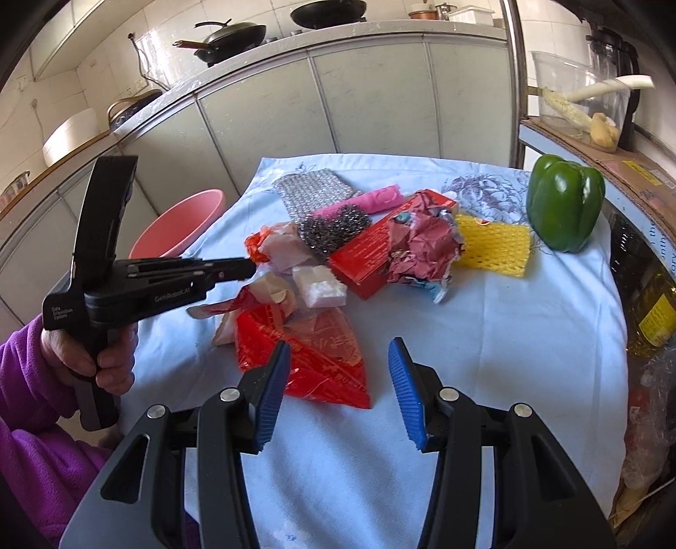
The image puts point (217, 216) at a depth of 0.38 m.
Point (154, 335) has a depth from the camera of 0.23 m.
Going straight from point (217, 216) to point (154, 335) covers 0.22 m.
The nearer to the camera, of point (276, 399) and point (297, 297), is point (276, 399).
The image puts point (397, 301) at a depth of 0.20 m.
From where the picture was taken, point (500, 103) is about 0.72 m away.
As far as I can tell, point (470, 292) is 0.19 m from the camera.
